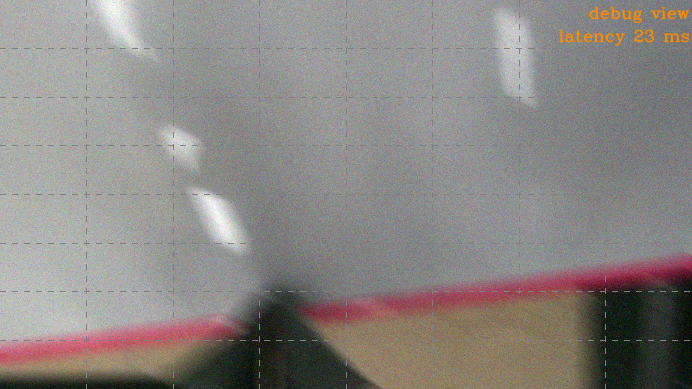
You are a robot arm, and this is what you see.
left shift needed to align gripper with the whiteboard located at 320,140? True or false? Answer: false
